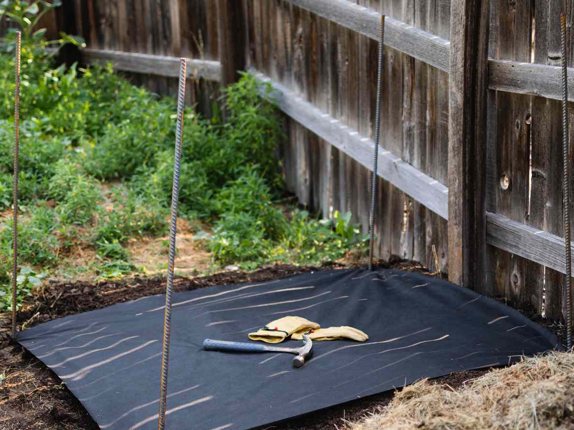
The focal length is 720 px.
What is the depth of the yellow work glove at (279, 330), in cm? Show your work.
Edge pixels: (248, 335), (318, 324)
Actual span ≈ 39.1 cm
Span in the image = √((318 − 248)² + (335 − 324)²) = 71 px
Distance from the camera = focal length × actual span ÷ span in the image = 720 × 39.1 ÷ 71 = 396.5 cm
